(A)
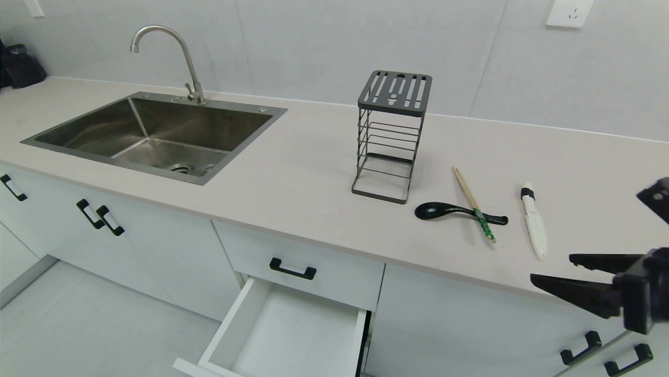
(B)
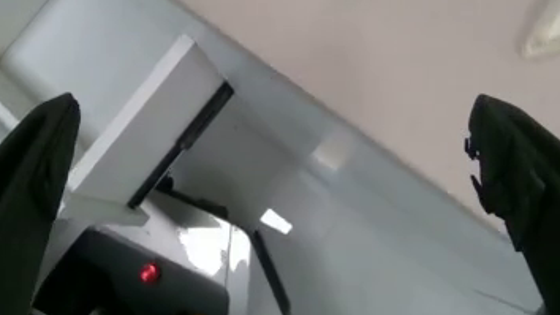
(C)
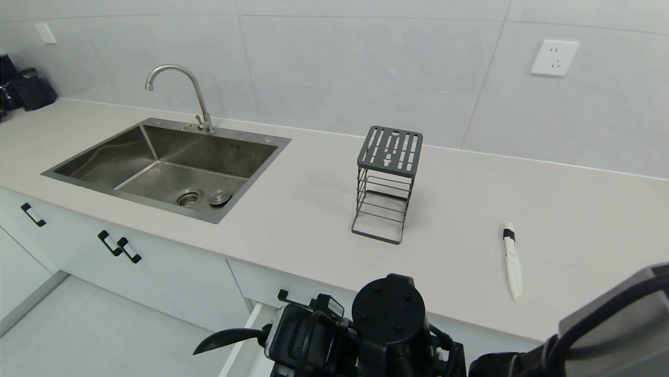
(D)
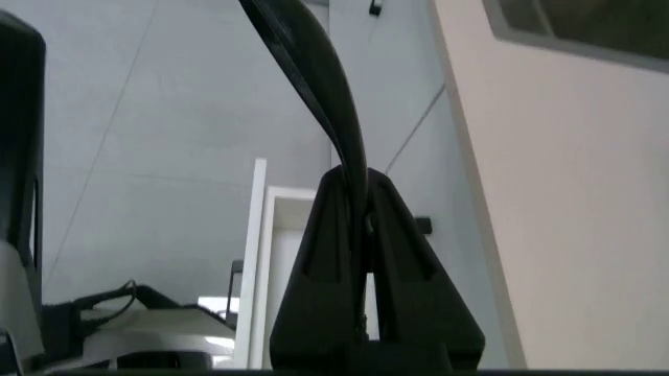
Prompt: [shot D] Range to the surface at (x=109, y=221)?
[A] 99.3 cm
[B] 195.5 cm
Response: A

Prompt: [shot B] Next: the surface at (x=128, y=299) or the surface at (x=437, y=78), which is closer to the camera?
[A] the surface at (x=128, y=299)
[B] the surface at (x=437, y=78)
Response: B

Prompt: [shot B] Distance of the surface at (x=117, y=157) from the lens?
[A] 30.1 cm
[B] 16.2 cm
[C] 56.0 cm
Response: C

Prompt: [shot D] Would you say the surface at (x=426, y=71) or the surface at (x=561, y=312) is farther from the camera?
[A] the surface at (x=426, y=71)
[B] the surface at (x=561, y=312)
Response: A

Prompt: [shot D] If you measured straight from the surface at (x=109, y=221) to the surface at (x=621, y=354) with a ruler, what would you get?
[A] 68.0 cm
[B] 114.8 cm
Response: B

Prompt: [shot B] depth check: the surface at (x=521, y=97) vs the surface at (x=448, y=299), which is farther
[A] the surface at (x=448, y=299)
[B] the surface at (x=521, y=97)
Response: A

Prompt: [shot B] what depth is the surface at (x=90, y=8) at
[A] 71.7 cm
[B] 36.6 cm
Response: A

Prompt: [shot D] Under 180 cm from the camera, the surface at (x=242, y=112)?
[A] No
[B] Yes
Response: B

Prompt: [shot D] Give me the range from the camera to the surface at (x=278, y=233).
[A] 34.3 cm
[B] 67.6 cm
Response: B

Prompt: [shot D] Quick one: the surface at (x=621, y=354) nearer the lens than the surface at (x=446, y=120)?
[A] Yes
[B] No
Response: A

